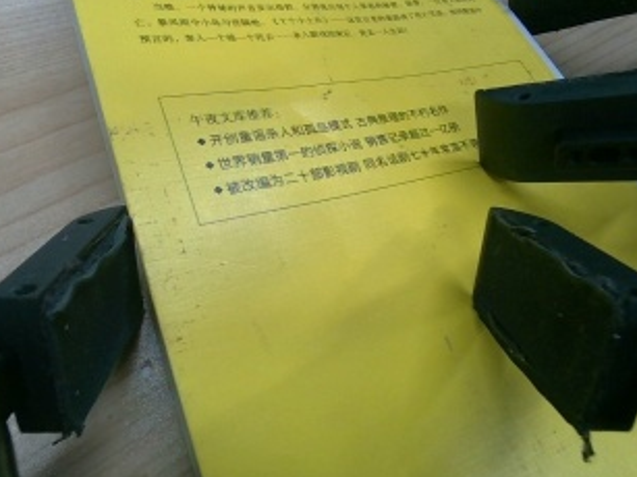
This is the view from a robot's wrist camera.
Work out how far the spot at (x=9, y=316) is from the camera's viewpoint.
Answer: 5.7 centimeters
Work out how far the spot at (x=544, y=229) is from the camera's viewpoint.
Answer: 8.6 centimeters
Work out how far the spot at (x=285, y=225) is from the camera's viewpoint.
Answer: 9.2 centimeters
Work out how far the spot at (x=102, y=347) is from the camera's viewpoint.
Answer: 7.2 centimeters
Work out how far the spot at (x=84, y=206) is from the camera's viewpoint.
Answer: 10.6 centimeters
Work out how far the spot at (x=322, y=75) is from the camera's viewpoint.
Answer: 11.4 centimeters
